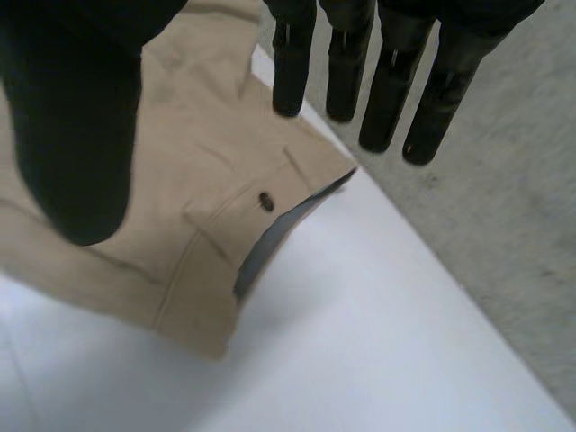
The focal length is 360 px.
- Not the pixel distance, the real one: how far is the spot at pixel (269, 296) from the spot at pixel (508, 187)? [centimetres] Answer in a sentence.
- The straight-line distance between the spot at pixel (269, 296) and the spot at pixel (508, 187) is 38.1 cm.
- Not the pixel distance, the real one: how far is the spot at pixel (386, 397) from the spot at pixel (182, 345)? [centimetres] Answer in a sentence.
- The straight-line distance between the spot at pixel (386, 397) and the spot at pixel (182, 345) is 21.1 cm.
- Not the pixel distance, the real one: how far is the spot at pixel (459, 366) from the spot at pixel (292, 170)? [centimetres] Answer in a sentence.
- The straight-line distance between the spot at pixel (459, 366) and the spot at pixel (292, 170) is 32.4 cm.
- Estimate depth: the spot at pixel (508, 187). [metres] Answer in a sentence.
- In camera coordinates, the spot at pixel (508, 187) has a depth of 0.503 m.
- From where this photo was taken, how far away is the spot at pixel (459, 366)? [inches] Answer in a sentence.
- The depth of the spot at pixel (459, 366) is 16.9 in.
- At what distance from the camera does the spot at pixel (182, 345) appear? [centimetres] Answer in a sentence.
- Measured from the camera, the spot at pixel (182, 345) is 31.2 cm away.
